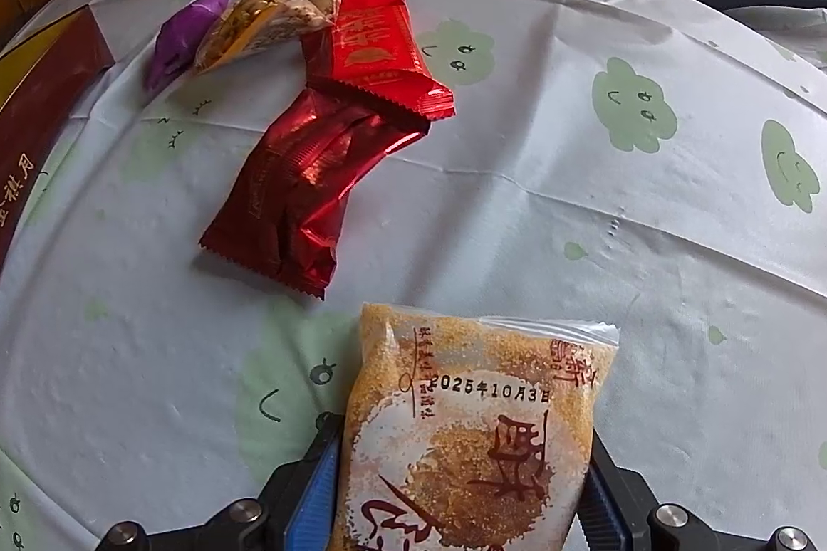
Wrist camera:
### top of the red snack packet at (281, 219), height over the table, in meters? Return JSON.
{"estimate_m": 0.024}

